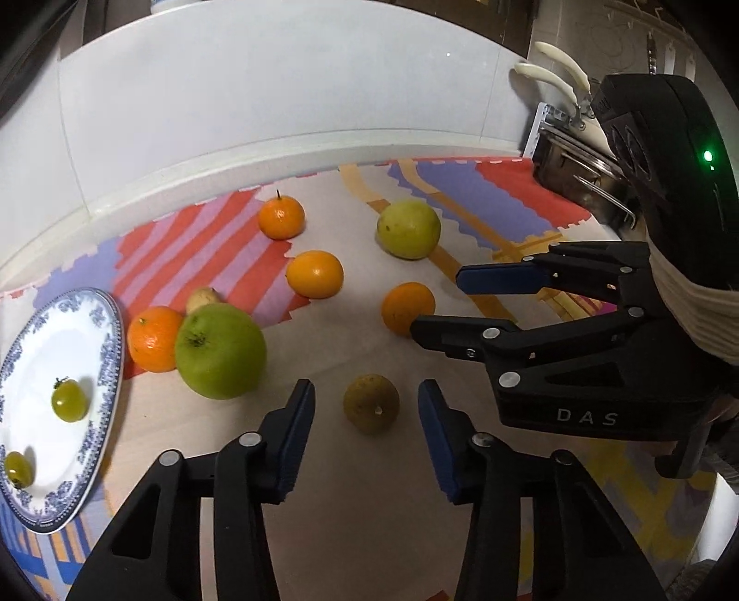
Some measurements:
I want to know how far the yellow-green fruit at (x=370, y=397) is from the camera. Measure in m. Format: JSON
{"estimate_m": 0.126}
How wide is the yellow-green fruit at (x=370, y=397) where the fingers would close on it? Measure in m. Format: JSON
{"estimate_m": 0.027}
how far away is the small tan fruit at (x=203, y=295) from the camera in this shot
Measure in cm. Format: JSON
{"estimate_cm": 15.8}
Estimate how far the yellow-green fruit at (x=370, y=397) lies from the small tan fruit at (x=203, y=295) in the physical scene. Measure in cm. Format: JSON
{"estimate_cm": 12.0}
